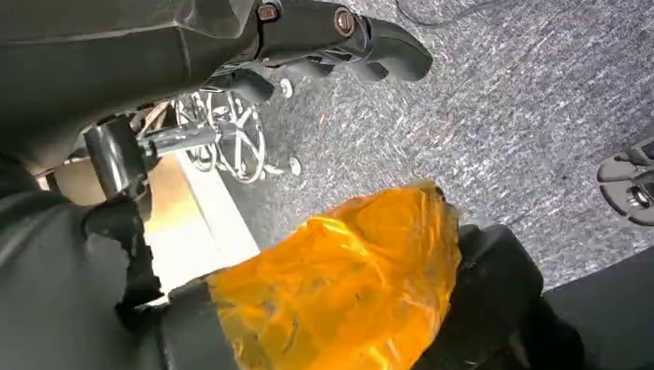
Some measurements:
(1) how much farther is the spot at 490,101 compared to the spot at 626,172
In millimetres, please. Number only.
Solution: 83
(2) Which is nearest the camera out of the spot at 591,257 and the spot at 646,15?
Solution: spot at 646,15
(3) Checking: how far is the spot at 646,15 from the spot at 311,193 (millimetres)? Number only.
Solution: 556
